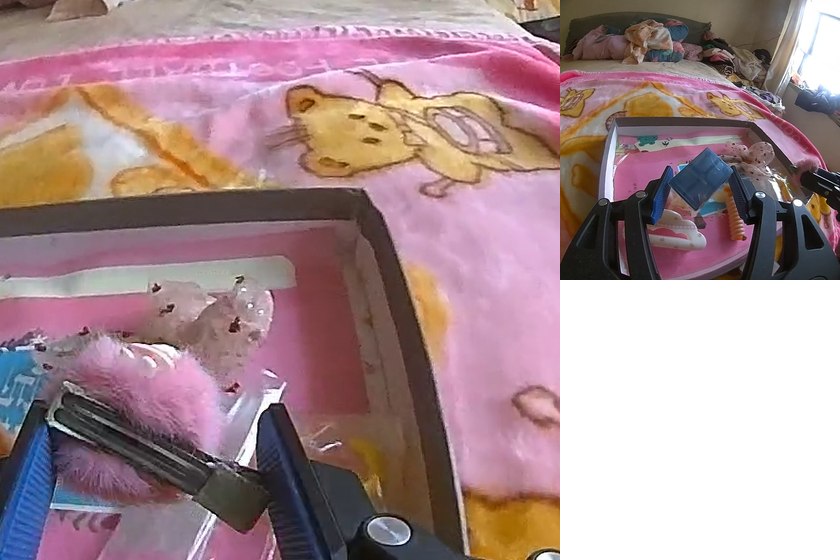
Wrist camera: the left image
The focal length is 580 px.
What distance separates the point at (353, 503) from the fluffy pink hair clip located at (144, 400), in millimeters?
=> Approx. 45 millimeters
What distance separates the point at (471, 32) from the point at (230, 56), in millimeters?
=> Approx. 328 millimeters
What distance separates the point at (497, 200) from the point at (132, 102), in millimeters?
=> Approx. 328 millimeters
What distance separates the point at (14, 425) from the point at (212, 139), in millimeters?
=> Approx. 291 millimeters
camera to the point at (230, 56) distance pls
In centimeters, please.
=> Approx. 59.2 centimeters
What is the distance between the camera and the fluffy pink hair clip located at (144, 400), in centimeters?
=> Approx. 10.7 centimeters
